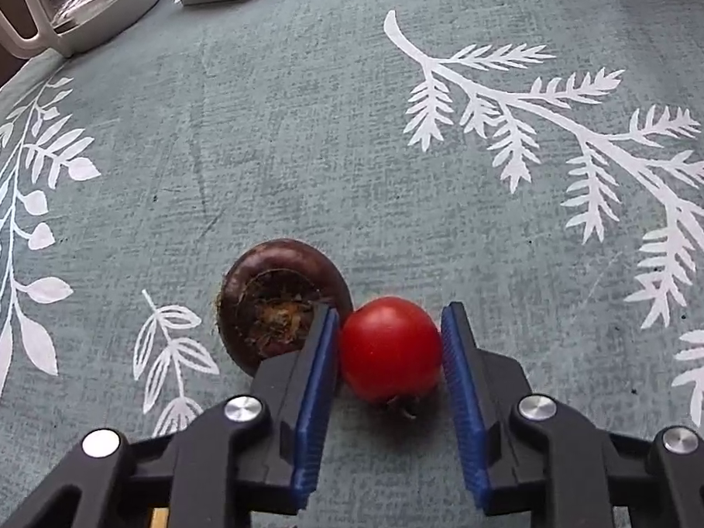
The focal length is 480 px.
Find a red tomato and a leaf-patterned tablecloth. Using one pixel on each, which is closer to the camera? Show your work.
Red tomato: at (391, 348), depth ≈ 11.6 cm
Leaf-patterned tablecloth: at (472, 57), depth ≈ 21.5 cm
Comparison: 11.6 < 21.5
Closer to the camera: red tomato
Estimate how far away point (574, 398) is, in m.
0.113
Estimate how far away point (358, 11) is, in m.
0.267
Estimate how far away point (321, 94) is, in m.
0.226
